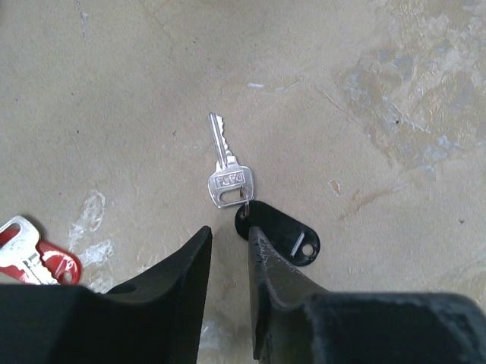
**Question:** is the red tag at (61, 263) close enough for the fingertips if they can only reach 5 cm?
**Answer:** No

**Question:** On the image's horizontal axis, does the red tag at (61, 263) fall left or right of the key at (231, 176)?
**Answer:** left

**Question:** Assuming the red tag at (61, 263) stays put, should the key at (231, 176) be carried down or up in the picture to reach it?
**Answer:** down

